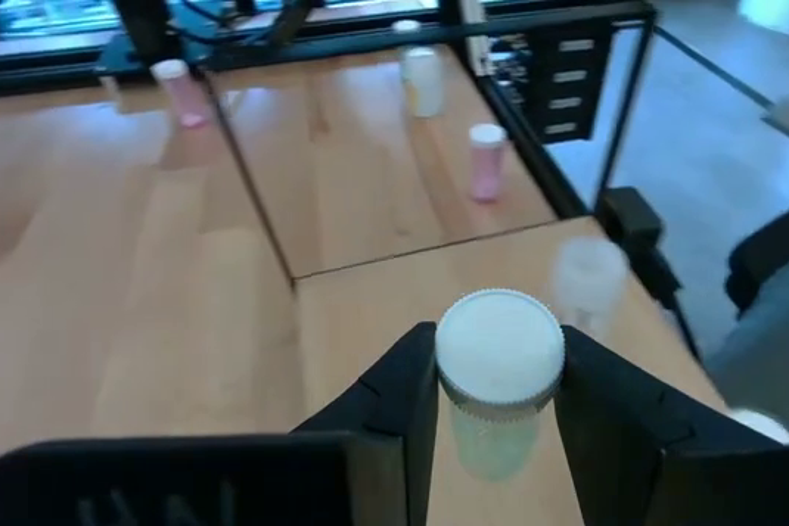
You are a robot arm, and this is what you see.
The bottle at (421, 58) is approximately 0.04 m in width.
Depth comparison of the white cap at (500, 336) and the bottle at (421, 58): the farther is the bottle.
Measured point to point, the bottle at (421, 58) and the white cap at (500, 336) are 0.43 m apart.
